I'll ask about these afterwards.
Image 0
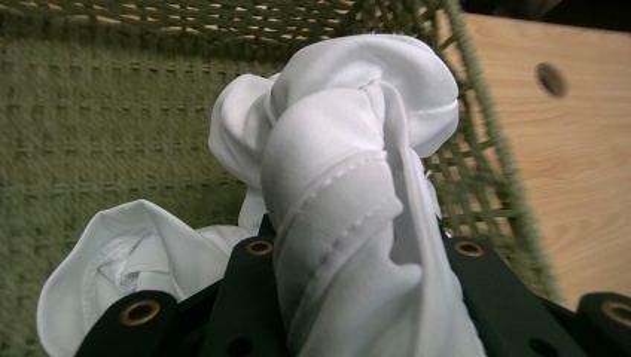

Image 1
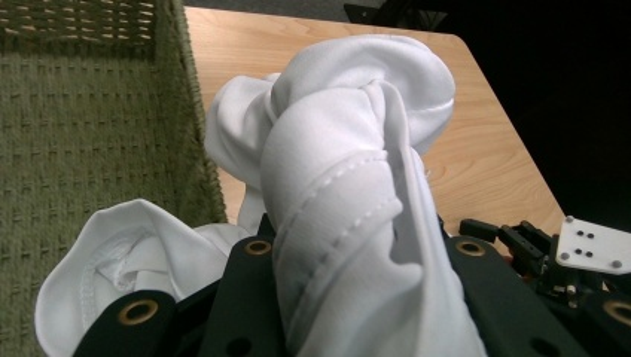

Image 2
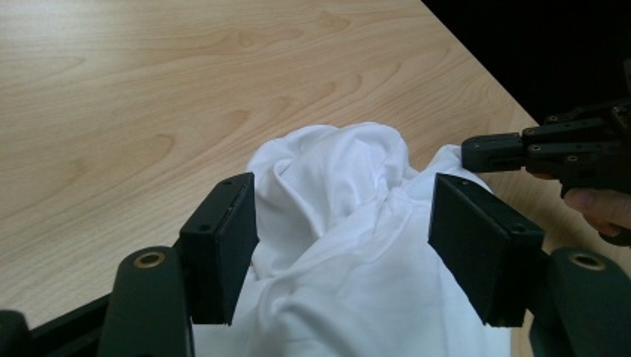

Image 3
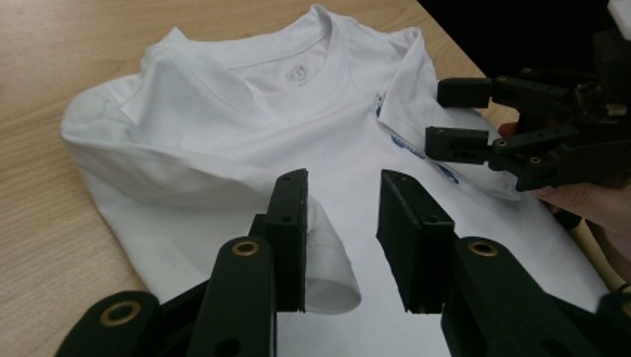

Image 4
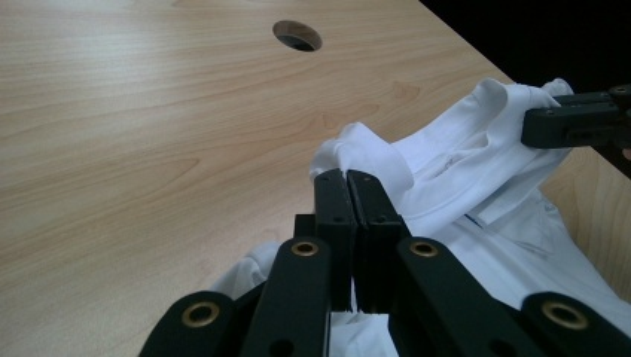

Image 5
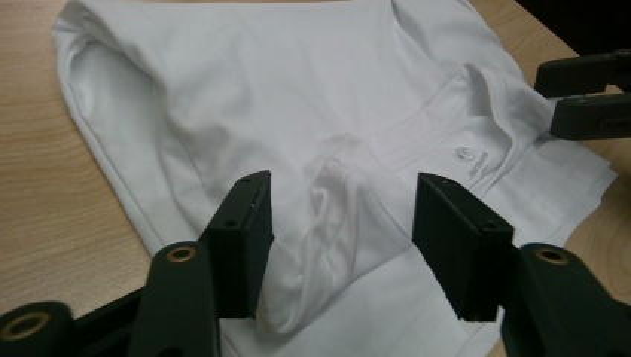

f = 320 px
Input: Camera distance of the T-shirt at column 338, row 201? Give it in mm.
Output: About 122 mm.
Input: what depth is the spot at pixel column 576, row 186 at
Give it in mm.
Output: About 215 mm.
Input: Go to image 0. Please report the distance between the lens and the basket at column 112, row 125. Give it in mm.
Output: About 195 mm.
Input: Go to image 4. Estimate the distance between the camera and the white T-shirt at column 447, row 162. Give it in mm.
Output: About 183 mm.
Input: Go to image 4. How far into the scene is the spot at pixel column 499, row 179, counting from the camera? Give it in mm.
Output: About 185 mm.
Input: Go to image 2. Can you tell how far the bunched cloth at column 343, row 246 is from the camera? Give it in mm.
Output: About 114 mm.
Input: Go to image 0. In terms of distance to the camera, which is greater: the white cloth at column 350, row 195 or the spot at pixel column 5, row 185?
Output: The spot at pixel column 5, row 185.
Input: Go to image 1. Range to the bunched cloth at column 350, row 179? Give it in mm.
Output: About 67 mm.
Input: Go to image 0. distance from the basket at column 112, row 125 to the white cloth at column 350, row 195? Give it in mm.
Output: About 187 mm.
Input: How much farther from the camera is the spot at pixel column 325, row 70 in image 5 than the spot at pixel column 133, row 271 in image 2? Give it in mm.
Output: 129 mm.
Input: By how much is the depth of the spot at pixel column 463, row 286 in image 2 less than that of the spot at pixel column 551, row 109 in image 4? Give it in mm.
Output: 97 mm.
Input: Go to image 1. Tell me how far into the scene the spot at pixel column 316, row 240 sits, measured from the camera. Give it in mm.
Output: About 64 mm.
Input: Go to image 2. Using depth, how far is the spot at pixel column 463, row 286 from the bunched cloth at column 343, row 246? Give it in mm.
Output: About 43 mm.
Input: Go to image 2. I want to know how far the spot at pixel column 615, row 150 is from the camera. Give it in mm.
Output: About 198 mm.
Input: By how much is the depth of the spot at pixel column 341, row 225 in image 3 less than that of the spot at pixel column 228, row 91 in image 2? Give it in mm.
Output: 31 mm.
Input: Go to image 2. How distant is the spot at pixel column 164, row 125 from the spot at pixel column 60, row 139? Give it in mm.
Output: About 46 mm.
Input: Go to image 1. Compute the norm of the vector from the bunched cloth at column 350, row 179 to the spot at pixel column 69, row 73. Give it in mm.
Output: About 315 mm.
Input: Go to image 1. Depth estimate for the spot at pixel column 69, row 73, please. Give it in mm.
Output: About 275 mm.
